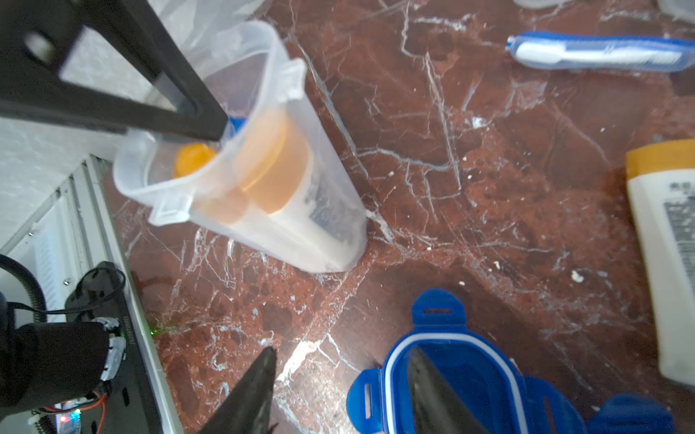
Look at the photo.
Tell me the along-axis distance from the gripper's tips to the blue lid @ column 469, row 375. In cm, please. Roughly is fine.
About 3 cm.
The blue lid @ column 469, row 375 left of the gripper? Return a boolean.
False
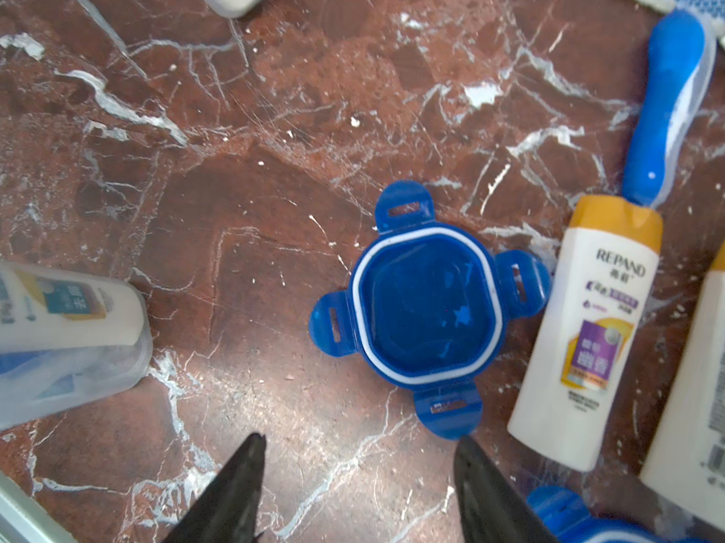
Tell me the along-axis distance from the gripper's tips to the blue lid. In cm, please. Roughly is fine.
About 9 cm.
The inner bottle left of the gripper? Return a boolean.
True
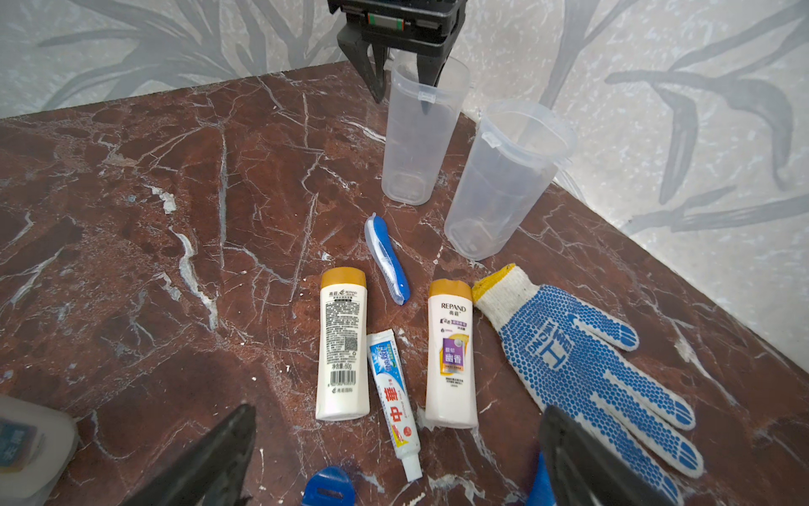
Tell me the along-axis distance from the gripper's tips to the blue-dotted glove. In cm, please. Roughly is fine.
About 14 cm.
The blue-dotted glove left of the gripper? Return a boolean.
False
